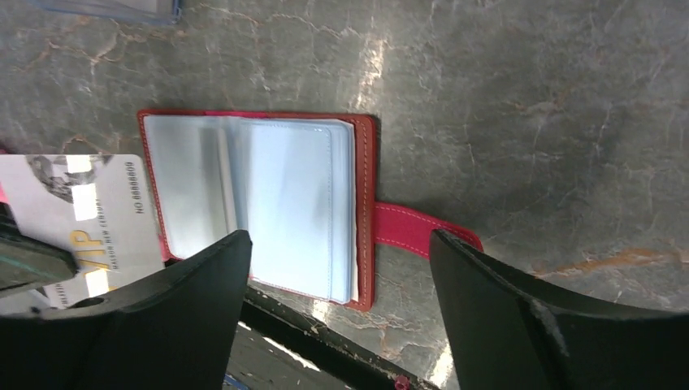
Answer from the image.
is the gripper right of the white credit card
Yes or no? yes
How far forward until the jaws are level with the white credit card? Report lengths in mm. Ignoring sideways offset, the white credit card is ahead of the fingertips along the gripper's pointing direction by 9 millimeters.
